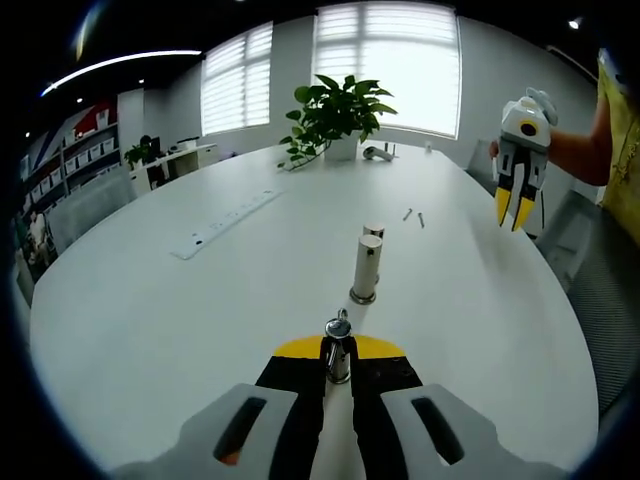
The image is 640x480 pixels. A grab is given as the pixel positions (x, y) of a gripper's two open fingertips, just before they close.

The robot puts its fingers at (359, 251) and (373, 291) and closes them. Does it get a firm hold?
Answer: Yes

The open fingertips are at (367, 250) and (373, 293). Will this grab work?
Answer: Yes

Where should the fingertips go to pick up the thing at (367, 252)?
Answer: [[339, 282], [389, 257]]

